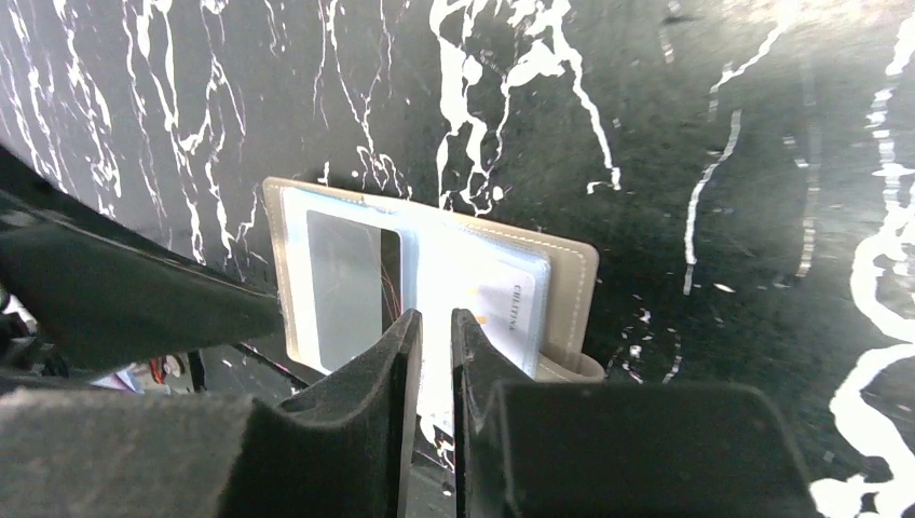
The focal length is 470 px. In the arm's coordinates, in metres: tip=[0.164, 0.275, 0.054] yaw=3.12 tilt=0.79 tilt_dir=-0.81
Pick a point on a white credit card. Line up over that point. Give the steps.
White credit card: at (505, 307)
Going straight down, the gripper lands at: (490, 284)
Gap right in the image ≈ 0.006 m
Gap up in the image ≈ -0.007 m
Image right, in the arm's axes = (cos(yaw), sin(yaw)) = (cos(3.12), sin(3.12)) = (-1.000, 0.022)
Image up, in the arm's axes = (-sin(yaw), cos(yaw)) = (-0.022, -1.000)
Move = gap right * image right + gap up * image up = 0.006 * (-1.000, 0.022) + (-0.007) * (-0.022, -1.000) = (-0.006, 0.007) m
New position = tip + move = (0.164, 0.275) + (-0.006, 0.007) = (0.158, 0.282) m
Distance to move = sqrt((-0.006)^2 + 0.007^2) = 0.009 m
Already lined up (within 0.02 m)? 0.009 < 0.02, so yes
